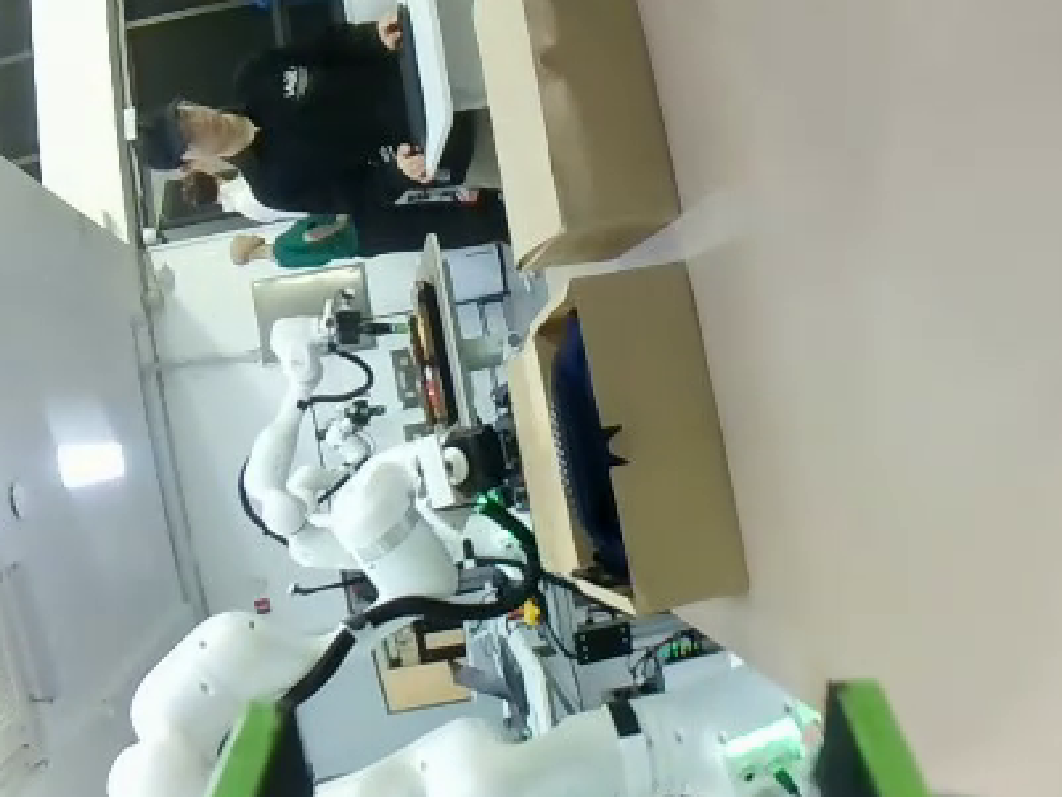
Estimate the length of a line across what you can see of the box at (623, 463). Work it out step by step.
True size: about 23.4 cm
Endpoints: (589, 276), (651, 609)
Size in the image = sqrt((651 - 589)^2 + (609 - 276)^2) = 339 px
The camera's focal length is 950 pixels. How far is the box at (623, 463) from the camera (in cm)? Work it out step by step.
Distance from the camera = focal length * true size / size in the image = 950 * 23.4 / 339 = 65.6 cm
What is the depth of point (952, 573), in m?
0.40
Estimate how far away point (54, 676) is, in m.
3.57
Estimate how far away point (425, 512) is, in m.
1.11
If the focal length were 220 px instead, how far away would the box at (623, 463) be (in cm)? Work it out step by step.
Distance from the camera = focal length * true size / size in the image = 220 * 23.4 / 339 = 15.2 cm
